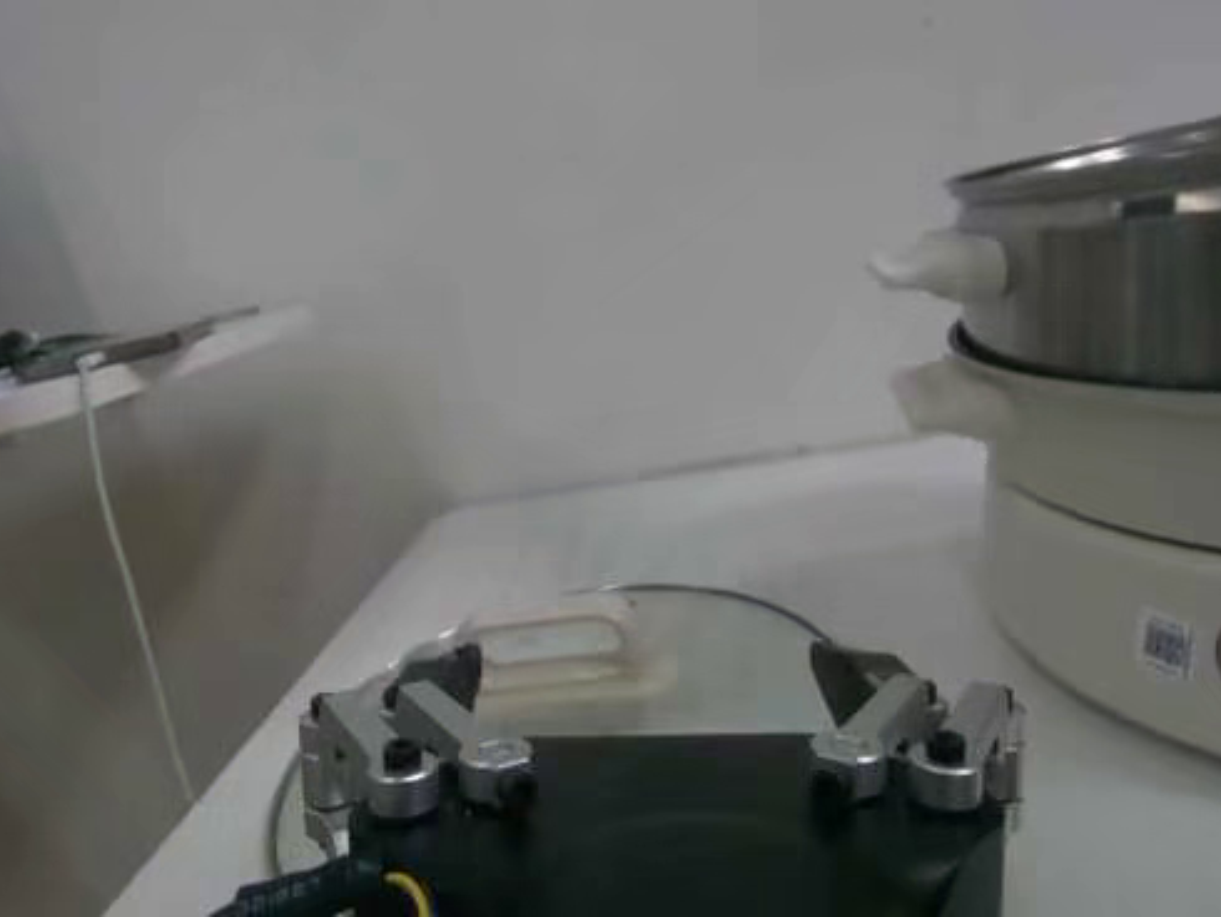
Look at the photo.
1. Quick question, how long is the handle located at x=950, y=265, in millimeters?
About 51 millimeters.
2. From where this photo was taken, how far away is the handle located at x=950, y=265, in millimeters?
Estimated at 324 millimeters.
